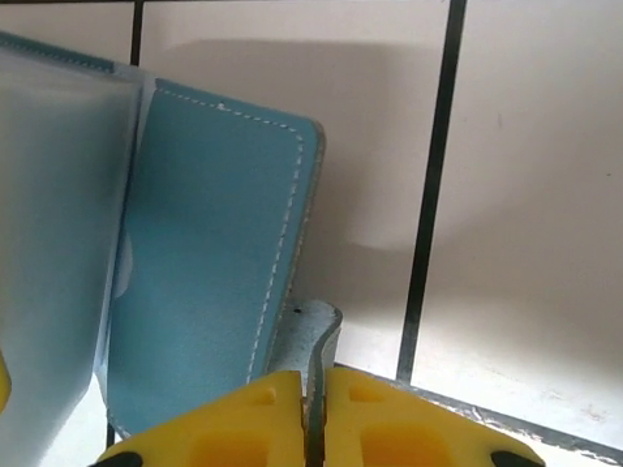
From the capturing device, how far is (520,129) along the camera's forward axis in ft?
0.380

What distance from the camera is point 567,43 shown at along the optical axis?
11.0 cm

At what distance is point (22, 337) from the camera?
0.389ft

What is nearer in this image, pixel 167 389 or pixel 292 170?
pixel 292 170

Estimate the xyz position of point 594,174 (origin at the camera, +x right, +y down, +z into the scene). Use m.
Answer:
(0.061, -0.013, 0.111)

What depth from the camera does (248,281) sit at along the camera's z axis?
113 millimetres

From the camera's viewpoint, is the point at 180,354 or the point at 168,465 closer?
the point at 168,465

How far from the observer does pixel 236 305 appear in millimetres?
116

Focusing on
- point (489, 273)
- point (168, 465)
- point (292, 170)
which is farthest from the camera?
point (489, 273)

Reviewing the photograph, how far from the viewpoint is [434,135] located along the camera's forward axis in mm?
124

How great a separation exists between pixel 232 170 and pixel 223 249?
1.8cm

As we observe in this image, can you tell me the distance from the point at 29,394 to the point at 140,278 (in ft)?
0.123

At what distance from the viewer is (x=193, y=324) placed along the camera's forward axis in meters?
0.123

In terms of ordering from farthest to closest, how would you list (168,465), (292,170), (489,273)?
(489,273)
(292,170)
(168,465)

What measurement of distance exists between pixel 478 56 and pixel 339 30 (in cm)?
3.6

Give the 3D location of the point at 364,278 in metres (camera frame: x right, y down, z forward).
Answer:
(0.014, 0.012, 0.137)

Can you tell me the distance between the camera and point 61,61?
169 mm

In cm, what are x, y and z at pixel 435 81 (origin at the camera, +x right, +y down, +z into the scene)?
(3.0, -3.7, 12.3)

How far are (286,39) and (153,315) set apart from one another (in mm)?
81

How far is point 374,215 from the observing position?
0.133 m

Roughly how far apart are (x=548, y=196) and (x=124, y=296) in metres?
0.108

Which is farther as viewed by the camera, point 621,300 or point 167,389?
point 167,389

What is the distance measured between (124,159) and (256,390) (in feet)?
0.243
